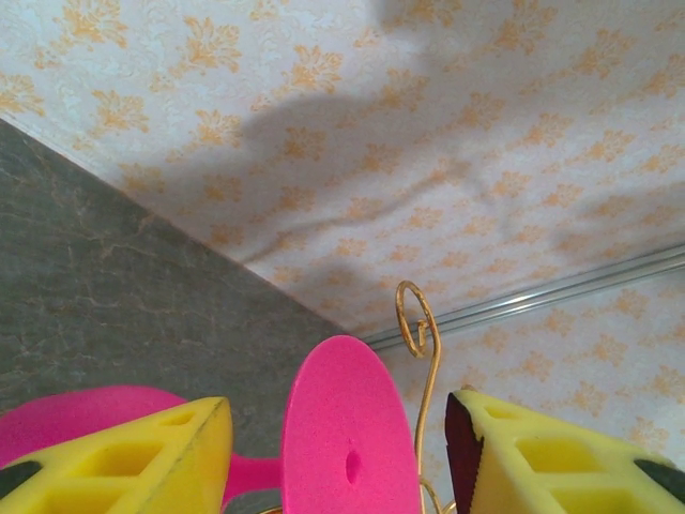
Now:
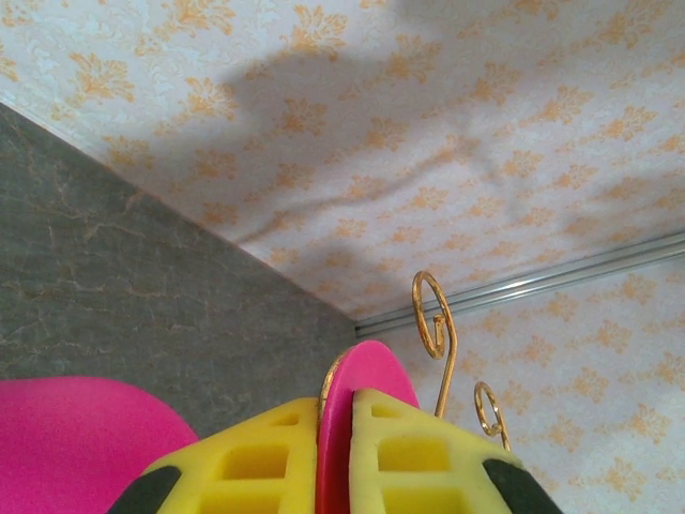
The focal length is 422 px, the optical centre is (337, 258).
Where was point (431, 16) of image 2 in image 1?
[419, 53]
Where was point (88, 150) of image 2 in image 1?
[104, 176]
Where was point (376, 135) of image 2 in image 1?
[372, 159]
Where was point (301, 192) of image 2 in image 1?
[302, 213]
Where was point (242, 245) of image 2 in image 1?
[247, 265]
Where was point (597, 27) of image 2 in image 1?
[571, 60]
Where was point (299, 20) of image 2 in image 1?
[298, 58]
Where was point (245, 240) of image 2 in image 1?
[250, 260]
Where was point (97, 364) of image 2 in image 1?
[111, 376]
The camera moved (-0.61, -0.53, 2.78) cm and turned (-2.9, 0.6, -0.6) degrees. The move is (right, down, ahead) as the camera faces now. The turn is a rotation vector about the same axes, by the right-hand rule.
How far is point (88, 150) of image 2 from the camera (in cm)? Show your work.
Same point in image 1: (104, 176)
Lens distortion: small
Without the rotation = (104, 176) rotated by (2.9, -0.6, 0.6) degrees = (96, 151)
Shift in x = 96 − 88 = 8 px, too small to triangulate
Depth by eye ≈ 45.6 cm
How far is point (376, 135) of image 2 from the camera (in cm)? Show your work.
Same point in image 1: (372, 159)
Lens distortion: small
Without the rotation = (372, 159) rotated by (2.9, -0.6, 0.6) degrees = (369, 137)
Shift in x = 369 − 376 = -7 px, too small to triangulate
Depth by eye ≈ 47.6 cm
